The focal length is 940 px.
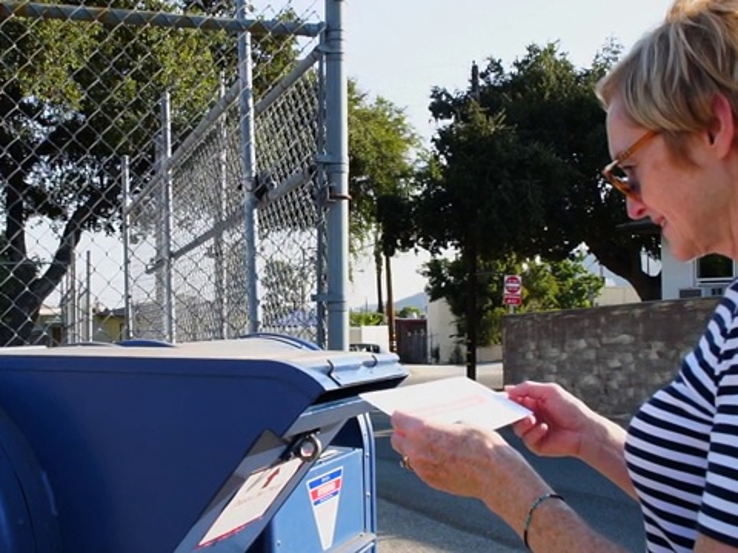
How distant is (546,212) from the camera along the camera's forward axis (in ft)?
69.8

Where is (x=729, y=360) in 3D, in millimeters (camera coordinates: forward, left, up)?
(1223, -464, -108)

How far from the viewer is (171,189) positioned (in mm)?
5647

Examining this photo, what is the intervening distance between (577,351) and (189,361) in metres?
11.6

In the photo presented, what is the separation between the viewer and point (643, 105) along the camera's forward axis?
1407 millimetres

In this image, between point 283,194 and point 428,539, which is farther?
point 428,539

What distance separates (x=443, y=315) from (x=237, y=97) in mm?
35198

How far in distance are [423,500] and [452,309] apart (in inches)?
1033

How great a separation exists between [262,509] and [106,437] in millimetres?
413

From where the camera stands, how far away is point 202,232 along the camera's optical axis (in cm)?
503

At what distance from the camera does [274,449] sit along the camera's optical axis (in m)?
1.69

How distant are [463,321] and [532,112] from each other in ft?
41.9

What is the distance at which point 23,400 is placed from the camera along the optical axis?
1.69m

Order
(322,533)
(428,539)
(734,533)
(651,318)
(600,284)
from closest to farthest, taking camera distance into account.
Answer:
(734,533) → (322,533) → (428,539) → (651,318) → (600,284)

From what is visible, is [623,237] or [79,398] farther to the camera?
[623,237]

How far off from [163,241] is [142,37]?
1.73 metres

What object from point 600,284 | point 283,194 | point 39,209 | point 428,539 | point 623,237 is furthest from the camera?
point 600,284

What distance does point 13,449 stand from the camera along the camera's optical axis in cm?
163

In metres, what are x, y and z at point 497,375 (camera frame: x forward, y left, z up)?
(24.99, -3.39, -2.62)

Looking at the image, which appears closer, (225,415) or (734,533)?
(734,533)

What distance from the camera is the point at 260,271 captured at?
386cm

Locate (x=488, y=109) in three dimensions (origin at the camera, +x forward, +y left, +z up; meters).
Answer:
(23.30, -2.93, 4.11)

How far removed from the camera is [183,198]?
17.9ft
